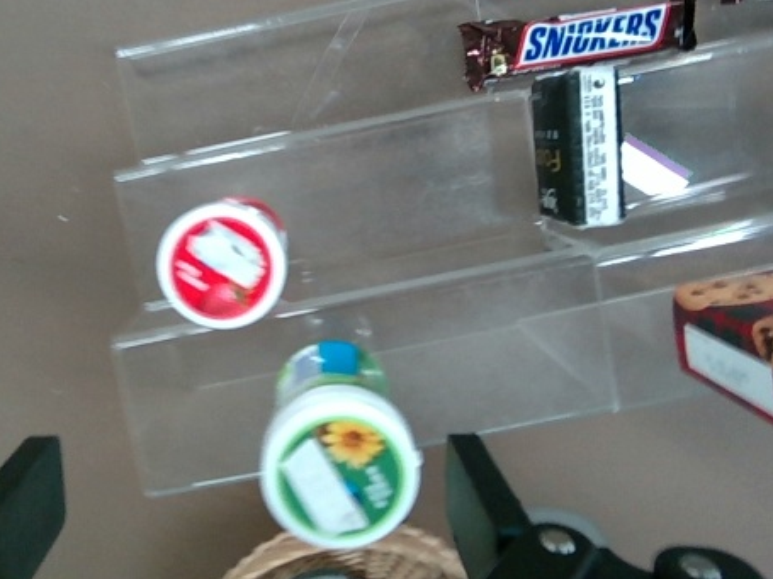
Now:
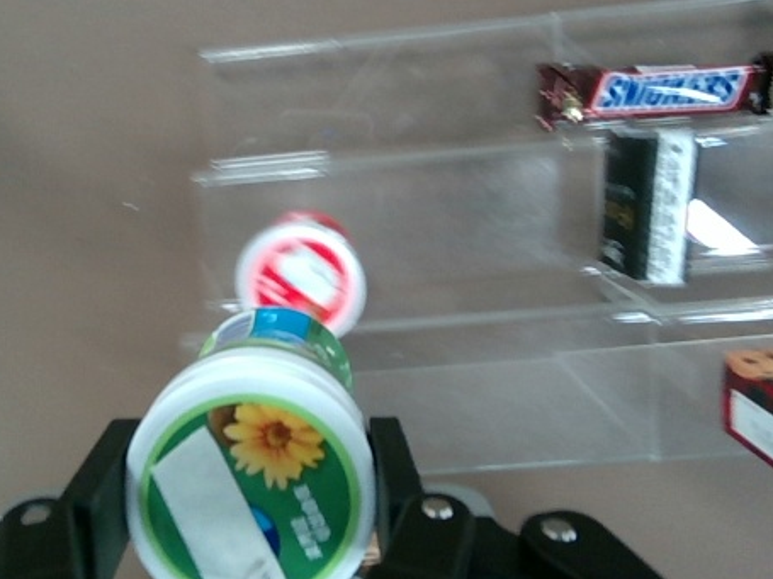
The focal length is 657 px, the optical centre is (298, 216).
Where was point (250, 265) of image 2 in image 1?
[168, 254]
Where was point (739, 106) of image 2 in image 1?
[664, 43]
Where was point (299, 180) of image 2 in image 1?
[225, 168]
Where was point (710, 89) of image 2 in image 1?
[634, 29]
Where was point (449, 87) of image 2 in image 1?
[374, 59]
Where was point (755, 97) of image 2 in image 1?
[679, 34]
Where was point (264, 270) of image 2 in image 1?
[180, 256]
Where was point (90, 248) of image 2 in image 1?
[24, 267]
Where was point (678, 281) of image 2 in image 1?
[617, 220]
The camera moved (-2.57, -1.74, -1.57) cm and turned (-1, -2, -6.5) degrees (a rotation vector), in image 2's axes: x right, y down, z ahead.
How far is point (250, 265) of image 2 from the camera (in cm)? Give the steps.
In image 1: (168, 254)
Lens distortion: small
Without the rotation = (168, 254) rotated by (1, 2, 6.5) degrees = (189, 229)
Shift in x = 189 - 250 = -61 px
Pixels from centre = 189 - 298 = -109 px
Depth = (focal length * move right - pixels from centre * move ahead) / shift = (657 * (-2.57) - (-109) * (-1.57)) / (-61) = (-1688.49 - 171.13) / (-61) = -1859.62 / (-61) = 30.5 cm
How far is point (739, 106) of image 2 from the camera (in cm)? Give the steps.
In image 1: (664, 43)
Lens distortion: small
Without the rotation = (664, 43) rotated by (1, 2, 6.5) degrees = (715, 72)
Shift in y = 72 - 106 = -34 px
Pixels from centre = 72 - 216 = -144 px
Depth = (focal length * move down - pixels from centre * move ahead) / shift = (657 * (-1.74) - (-144) * (-1.57)) / (-34) = (-1143.18 - 226.08) / (-34) = -1369.26 / (-34) = 40.3 cm
